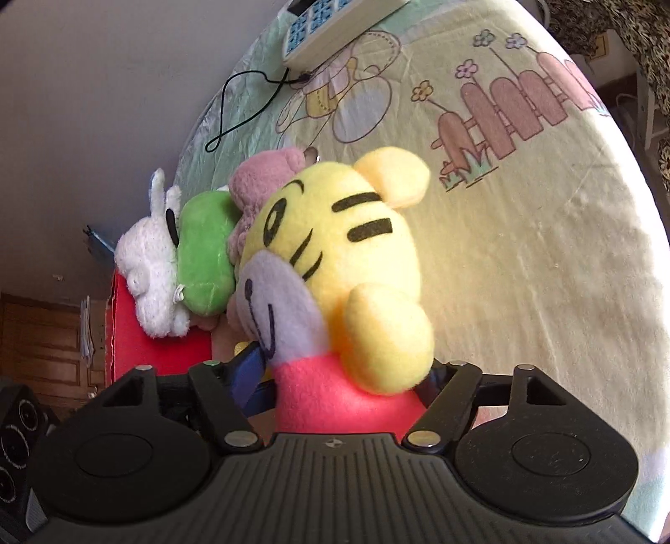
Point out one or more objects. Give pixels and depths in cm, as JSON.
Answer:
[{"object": "bed", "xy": [524, 250], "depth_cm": 12.9}]

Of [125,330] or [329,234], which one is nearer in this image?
[329,234]

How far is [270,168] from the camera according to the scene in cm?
24.3

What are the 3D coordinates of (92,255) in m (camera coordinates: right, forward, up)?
(-1.130, 1.133, 0.078)

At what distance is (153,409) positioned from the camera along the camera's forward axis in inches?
2.41

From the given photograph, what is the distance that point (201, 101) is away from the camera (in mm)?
600

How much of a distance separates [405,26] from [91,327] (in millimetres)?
1706

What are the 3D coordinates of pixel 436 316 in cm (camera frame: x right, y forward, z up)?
(5.4, 16.0, -2.4)

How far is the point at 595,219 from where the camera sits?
10.3 cm

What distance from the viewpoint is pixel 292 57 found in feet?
0.918

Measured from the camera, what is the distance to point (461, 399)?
73 mm

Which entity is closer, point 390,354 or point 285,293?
point 390,354

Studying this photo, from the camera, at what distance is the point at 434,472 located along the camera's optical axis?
4.6 centimetres

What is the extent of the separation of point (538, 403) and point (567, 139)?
0.126m

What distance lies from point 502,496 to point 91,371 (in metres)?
3.113

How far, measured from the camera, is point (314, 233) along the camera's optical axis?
12.0 centimetres

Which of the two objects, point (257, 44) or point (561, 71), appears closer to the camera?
point (561, 71)

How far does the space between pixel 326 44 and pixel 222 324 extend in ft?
1.115
